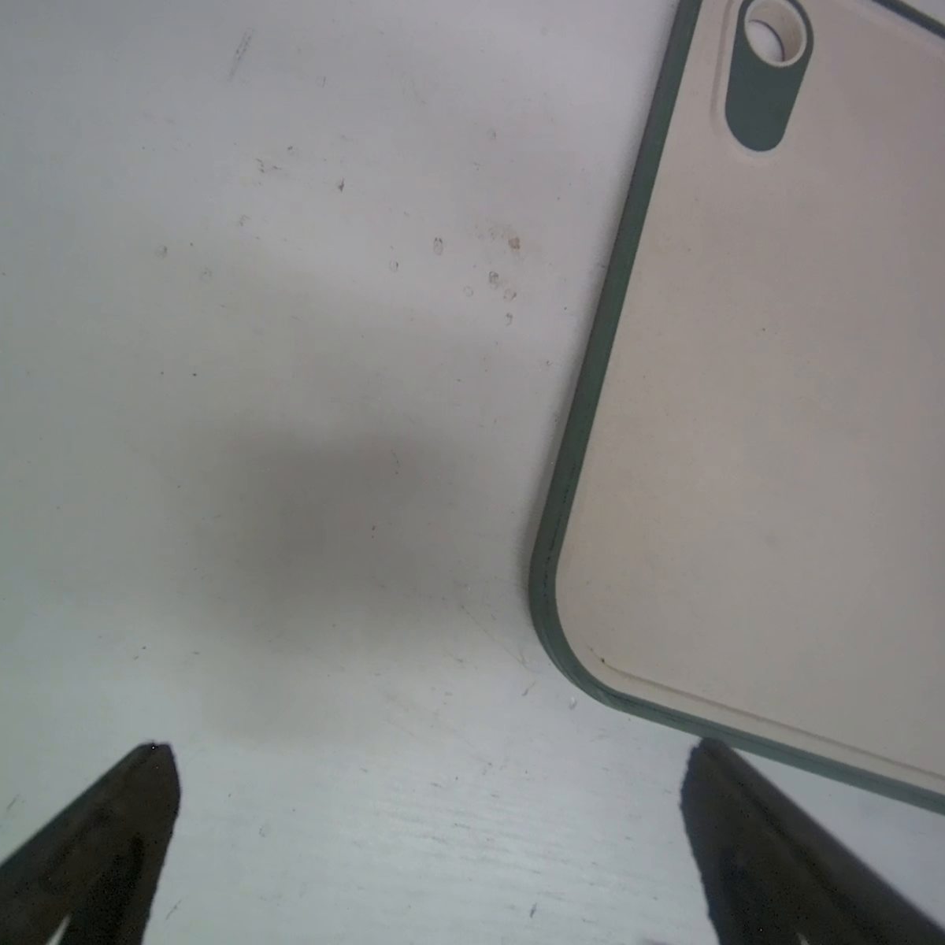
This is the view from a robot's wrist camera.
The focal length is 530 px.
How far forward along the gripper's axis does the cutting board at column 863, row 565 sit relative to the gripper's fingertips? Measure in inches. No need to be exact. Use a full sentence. The forward distance from the fingertips along the tool axis to the cutting board at column 863, row 565 is 4 in.
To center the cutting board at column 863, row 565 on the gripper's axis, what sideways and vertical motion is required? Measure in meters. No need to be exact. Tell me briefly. Go 0.15 m to the right and 0.03 m down.
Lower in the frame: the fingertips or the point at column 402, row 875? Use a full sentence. In the frame, the point at column 402, row 875 appears lower than the fingertips.
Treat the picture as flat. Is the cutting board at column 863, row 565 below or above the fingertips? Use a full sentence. In the picture, the cutting board at column 863, row 565 is above the fingertips.
